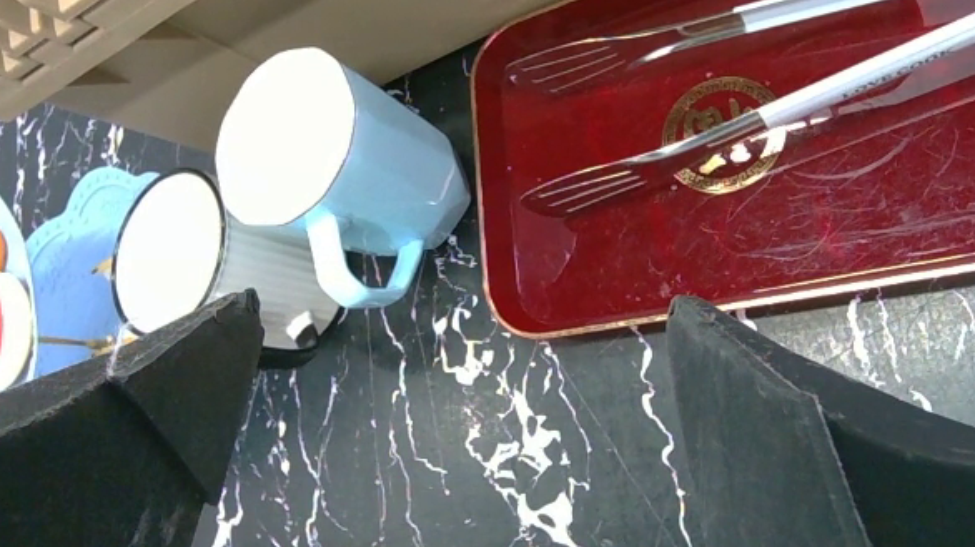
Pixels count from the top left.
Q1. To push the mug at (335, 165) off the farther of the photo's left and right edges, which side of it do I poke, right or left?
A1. left

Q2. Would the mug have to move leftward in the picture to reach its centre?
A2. no

